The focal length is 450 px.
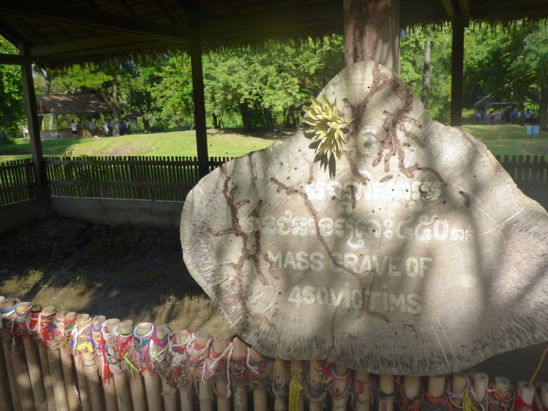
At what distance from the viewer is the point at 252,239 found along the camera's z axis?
7.05 ft

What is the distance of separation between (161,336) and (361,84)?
1.62 metres

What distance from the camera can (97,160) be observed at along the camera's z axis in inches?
346

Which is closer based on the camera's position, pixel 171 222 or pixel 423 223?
pixel 423 223

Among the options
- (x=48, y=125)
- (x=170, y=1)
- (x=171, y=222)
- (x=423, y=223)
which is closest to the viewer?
(x=423, y=223)

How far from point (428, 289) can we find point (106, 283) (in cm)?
529

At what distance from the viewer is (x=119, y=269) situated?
6.64 meters

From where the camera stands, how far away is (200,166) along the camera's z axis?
7.67 m

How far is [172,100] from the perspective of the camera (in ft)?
84.5

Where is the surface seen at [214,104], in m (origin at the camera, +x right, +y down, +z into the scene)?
(-3.14, -5.34, 23.45)

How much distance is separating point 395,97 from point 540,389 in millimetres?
1347

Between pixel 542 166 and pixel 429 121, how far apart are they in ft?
18.2

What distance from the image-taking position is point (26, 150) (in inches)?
890

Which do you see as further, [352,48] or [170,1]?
[170,1]

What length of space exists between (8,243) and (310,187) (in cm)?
751

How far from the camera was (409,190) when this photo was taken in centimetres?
191

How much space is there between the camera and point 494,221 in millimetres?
1777

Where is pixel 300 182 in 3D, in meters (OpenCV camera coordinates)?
(0.12, -0.11, 2.07)

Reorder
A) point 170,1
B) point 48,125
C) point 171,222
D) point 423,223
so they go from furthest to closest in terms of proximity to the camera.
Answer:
point 48,125 > point 171,222 > point 170,1 > point 423,223

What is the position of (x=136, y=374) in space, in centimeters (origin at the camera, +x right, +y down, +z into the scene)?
(-76, 94, 247)

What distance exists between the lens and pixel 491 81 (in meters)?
23.8

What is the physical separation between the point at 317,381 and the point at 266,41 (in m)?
6.10

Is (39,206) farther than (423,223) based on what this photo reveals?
Yes
